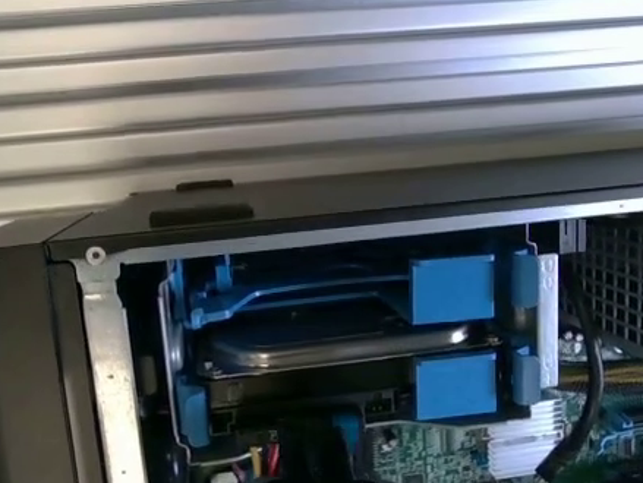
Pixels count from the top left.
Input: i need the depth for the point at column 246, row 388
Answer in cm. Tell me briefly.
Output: Roughly 18 cm.
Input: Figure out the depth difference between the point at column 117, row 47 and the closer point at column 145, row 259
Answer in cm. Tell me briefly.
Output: By about 15 cm.
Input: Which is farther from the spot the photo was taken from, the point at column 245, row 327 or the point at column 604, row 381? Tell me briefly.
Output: It's the point at column 604, row 381.
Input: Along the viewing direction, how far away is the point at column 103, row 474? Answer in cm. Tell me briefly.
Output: 16 cm or so.
